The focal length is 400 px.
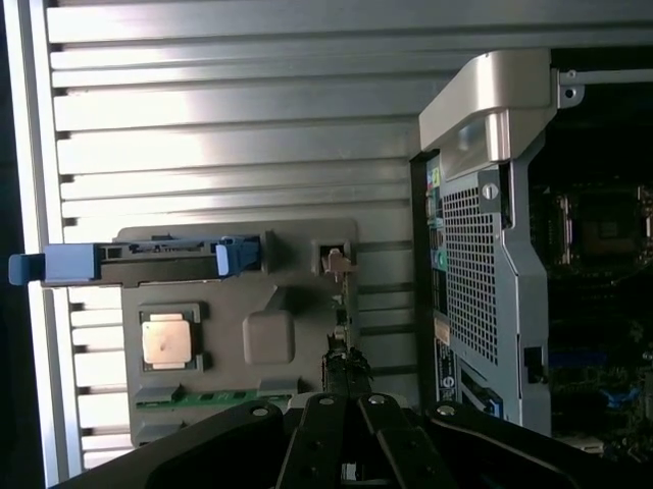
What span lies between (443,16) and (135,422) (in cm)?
47.4

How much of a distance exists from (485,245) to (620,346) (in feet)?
0.768

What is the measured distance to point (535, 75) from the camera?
0.680 ft

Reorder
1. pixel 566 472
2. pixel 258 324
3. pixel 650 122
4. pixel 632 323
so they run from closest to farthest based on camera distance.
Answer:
pixel 566 472
pixel 258 324
pixel 650 122
pixel 632 323

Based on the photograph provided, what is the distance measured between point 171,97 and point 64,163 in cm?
11.8

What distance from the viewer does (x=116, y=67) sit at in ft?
1.208

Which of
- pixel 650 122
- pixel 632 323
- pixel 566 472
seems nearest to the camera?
pixel 566 472

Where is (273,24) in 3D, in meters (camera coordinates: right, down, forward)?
(-0.048, -0.207, 0.368)

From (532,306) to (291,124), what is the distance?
0.849ft

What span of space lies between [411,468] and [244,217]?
321 millimetres

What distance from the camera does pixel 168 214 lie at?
37.4cm

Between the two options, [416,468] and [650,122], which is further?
[650,122]

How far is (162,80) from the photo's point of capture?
0.368 meters

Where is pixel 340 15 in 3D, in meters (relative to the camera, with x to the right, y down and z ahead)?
(0.014, -0.216, 0.368)

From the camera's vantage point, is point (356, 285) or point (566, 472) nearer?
point (566, 472)

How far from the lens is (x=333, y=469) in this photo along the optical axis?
0.076 meters

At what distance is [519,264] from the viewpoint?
0.217 meters

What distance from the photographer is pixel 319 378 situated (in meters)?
0.378

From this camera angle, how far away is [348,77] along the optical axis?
371 mm

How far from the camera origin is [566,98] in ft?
0.696

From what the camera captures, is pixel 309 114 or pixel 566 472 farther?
pixel 309 114

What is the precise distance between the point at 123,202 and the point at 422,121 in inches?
10.87

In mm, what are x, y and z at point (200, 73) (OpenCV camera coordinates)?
(-116, -162, 369)
